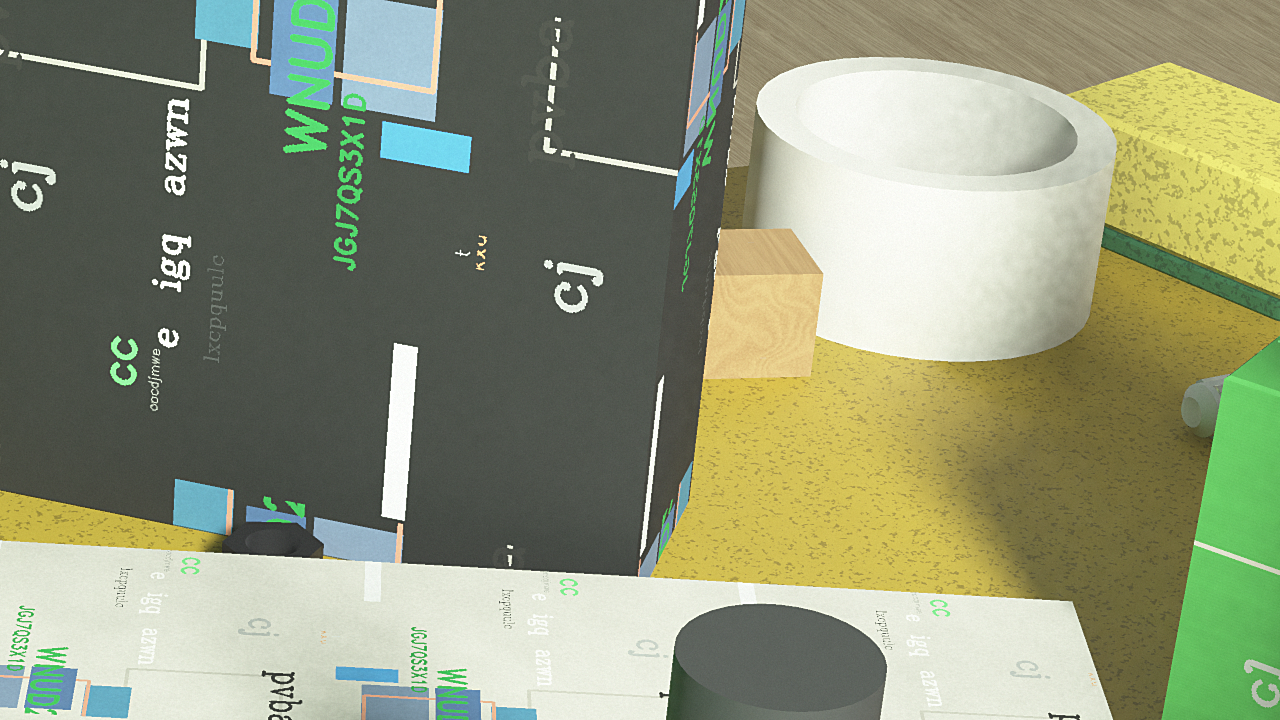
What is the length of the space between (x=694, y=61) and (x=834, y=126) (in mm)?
249

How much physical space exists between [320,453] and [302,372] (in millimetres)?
20

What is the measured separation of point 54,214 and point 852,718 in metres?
0.335

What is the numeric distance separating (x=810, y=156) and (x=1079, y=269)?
0.080 m

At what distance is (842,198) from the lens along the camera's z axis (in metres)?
0.902

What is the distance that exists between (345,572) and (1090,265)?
0.881 feet

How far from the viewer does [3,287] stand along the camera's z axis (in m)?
0.776

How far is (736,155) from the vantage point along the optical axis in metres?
3.425

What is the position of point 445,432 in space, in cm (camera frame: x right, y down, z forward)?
(-4.2, 1.6, 76.5)

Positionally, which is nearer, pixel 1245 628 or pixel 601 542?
pixel 1245 628

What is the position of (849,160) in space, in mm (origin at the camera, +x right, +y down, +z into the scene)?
(54, -52, 904)

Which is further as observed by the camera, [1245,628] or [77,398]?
[77,398]

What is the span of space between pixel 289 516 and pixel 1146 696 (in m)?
0.193

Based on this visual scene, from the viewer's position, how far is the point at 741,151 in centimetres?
343.6

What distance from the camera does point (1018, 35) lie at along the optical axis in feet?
12.563

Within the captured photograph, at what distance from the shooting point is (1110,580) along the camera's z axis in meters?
0.811

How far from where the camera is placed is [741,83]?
3.609 meters

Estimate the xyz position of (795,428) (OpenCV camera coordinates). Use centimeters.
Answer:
(3.9, 1.7, 86.8)

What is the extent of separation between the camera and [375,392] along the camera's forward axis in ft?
2.509

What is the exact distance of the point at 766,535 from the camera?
815 mm
